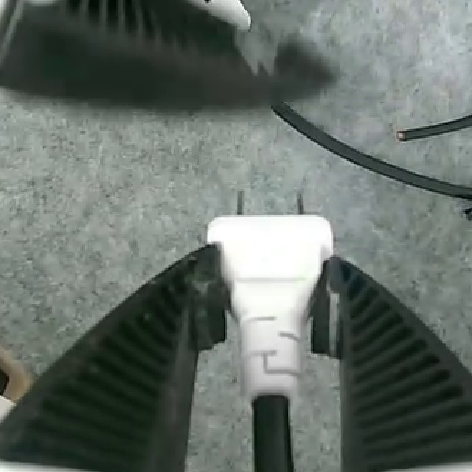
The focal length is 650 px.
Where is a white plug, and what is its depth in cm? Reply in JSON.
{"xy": [273, 256], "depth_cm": 13.1}
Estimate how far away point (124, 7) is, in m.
0.107
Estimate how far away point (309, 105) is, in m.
0.255
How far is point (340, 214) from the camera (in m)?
0.266
